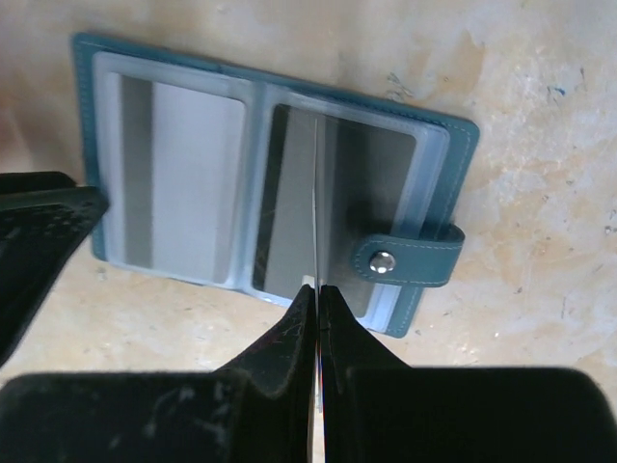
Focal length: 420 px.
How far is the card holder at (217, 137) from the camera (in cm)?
17.6
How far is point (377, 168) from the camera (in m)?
0.155
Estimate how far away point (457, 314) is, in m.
0.195
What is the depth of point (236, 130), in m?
0.161
